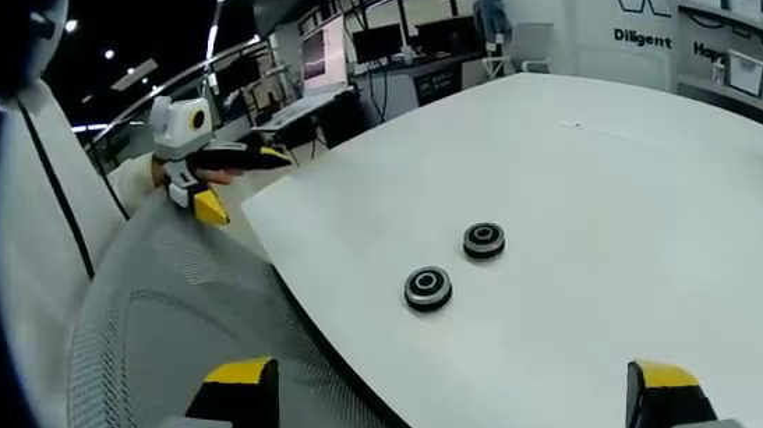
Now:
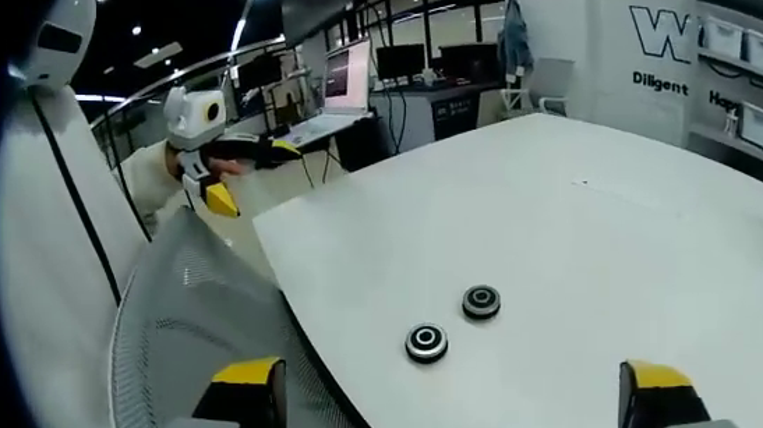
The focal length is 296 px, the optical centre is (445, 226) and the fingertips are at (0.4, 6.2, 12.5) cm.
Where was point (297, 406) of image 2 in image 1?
[292, 378]
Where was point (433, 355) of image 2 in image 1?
[435, 301]
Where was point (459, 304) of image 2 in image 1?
[460, 244]
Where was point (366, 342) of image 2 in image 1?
[362, 297]
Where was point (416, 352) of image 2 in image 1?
[416, 298]
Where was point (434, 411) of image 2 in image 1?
[443, 364]
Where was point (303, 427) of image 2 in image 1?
[299, 401]
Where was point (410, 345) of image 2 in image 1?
[410, 291]
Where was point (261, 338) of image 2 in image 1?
[254, 322]
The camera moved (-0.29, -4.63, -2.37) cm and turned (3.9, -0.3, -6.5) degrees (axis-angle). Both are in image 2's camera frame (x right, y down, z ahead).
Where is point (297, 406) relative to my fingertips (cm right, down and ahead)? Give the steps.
In image 1: (292, 378)
Lens distortion: too large to triangulate
Estimated depth ≈ 22.3 cm
Right of the camera ≈ -14.4 cm
Down from the camera ≈ 17.6 cm
From the fingertips = (right, down, depth) - fingertips = (-14.4, 17.6, 22.3) - (0.4, 6.2, 12.5) = (-14.8, 11.4, 9.8) cm
Between the fingers? no
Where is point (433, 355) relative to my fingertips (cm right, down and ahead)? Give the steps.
In image 1: (435, 301)
Lens distortion: too large to triangulate
Estimated depth ≈ 27.0 cm
Right of the camera ≈ -1.1 cm
Down from the camera ≈ 12.7 cm
From the fingertips = (right, down, depth) - fingertips = (-1.1, 12.7, 27.0) - (0.4, 6.2, 12.5) = (-1.5, 6.5, 14.5) cm
Between the fingers? no
